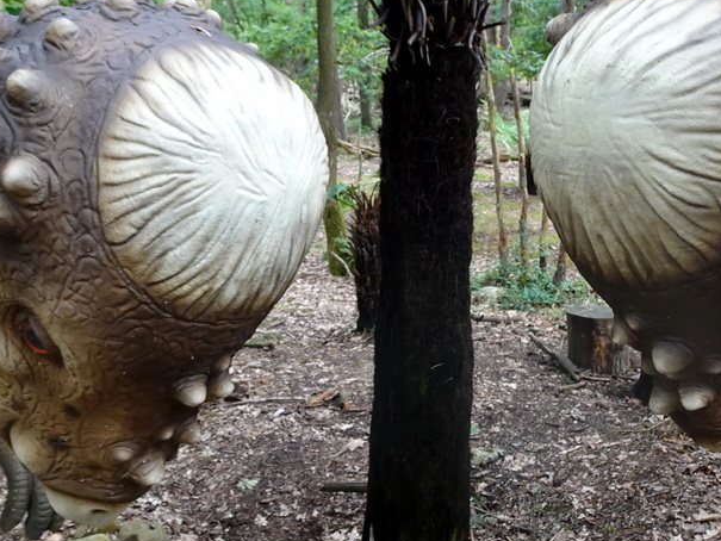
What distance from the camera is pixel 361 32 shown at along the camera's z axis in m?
8.18

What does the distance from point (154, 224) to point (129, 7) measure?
409mm

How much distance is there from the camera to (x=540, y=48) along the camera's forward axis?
33.4 feet

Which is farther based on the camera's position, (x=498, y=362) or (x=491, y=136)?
(x=491, y=136)

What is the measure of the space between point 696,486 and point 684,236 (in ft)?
9.62

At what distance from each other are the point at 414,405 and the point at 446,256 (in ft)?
1.66

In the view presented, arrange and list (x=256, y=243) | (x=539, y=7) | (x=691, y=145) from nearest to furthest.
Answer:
1. (x=691, y=145)
2. (x=256, y=243)
3. (x=539, y=7)

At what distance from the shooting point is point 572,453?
4144 millimetres

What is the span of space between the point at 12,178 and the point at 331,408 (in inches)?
151

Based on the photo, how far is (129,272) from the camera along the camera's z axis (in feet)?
4.05

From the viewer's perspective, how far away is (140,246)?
1215 millimetres

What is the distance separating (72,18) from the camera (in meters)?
1.37

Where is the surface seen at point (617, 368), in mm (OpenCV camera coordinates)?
(1599, 610, 5199)

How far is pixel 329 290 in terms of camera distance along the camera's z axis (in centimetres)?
796

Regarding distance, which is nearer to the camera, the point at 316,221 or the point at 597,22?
the point at 597,22

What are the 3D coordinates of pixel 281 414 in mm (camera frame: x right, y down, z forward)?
(-443, 813, 4847)

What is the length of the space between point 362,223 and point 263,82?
4860 mm

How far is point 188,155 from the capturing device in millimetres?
1190

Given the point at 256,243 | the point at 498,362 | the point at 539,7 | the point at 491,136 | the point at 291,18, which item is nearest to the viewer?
the point at 256,243

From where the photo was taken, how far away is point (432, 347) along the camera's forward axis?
2725mm

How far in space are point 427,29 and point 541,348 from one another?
145 inches

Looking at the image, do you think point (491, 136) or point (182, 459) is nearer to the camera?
point (182, 459)

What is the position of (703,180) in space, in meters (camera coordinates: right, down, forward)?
(0.43, -0.11, 1.05)
